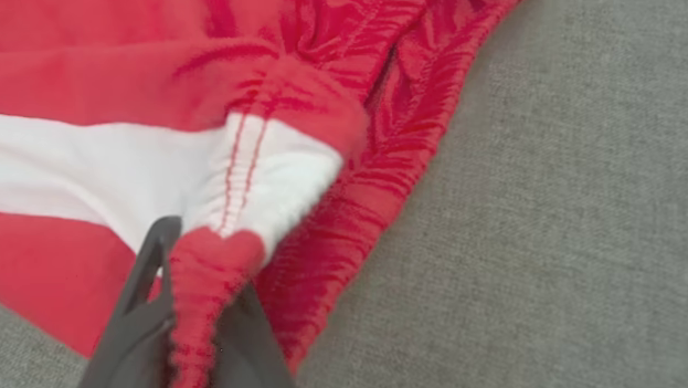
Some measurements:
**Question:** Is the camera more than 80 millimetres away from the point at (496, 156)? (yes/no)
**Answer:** yes

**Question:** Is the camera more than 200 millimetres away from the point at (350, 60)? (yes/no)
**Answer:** no

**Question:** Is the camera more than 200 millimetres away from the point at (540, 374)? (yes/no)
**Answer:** no

